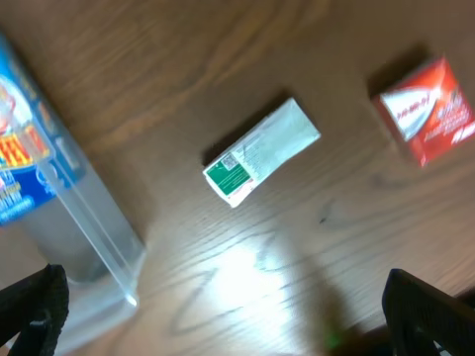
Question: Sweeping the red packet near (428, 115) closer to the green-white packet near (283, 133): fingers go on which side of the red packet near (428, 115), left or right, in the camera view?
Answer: right

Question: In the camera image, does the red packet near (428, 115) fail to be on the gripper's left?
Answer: yes

